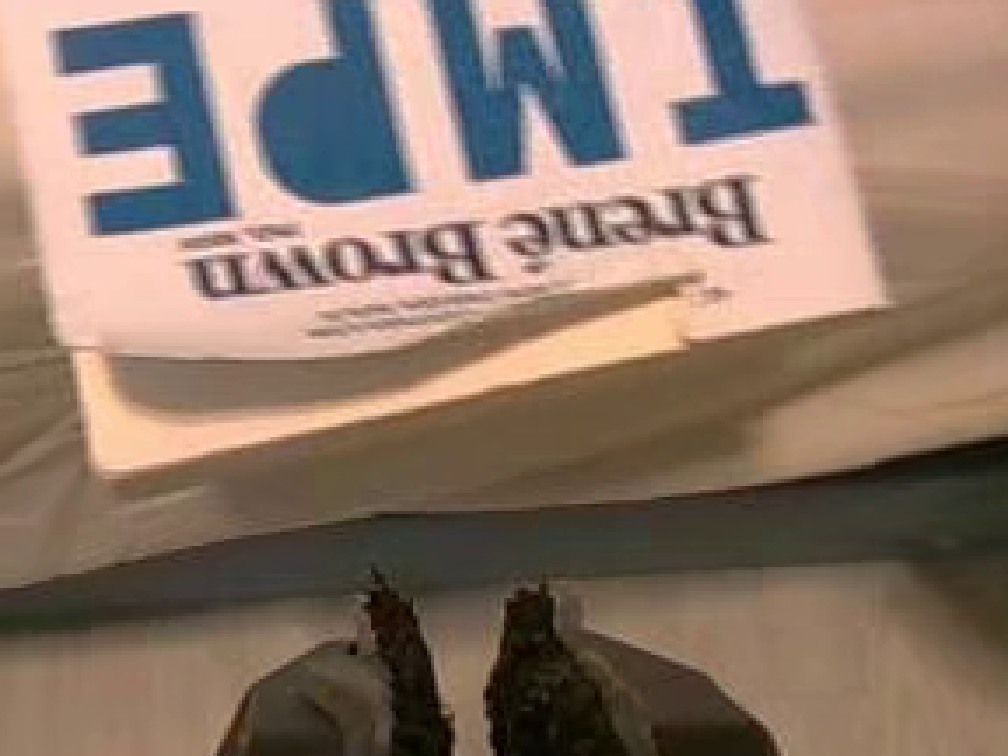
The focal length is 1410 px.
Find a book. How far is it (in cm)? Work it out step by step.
Pixel: (404, 26)
Opposite edges: (2, 50), (804, 28)
Size in the image = sqrt((804 - 2)^2 + (50 - 28)^2) = 802 px
Actual size: about 15.2 cm
Depth = focal length * actual size / size in the image = 1410 * 15.2 / 802 = 26.7 cm
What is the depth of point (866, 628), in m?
0.679
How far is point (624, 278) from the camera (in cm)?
26.2
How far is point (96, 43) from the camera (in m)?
0.255
